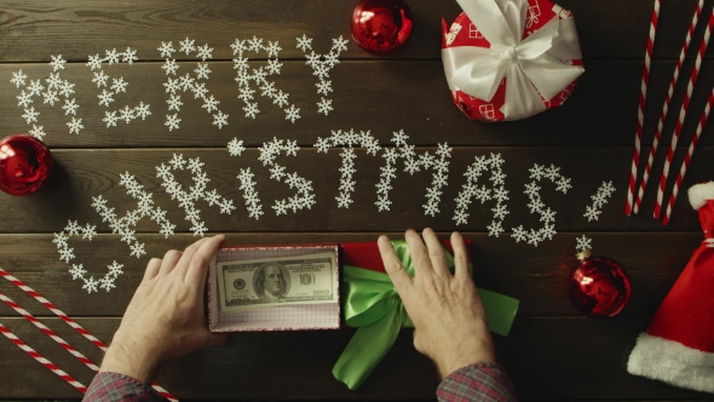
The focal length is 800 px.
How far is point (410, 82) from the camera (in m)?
1.083
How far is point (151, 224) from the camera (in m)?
1.101
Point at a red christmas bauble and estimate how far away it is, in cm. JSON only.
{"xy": [599, 287], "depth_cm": 103.0}
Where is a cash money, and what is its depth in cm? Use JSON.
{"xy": [277, 281], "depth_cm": 103.5}
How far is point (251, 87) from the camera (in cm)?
108.9
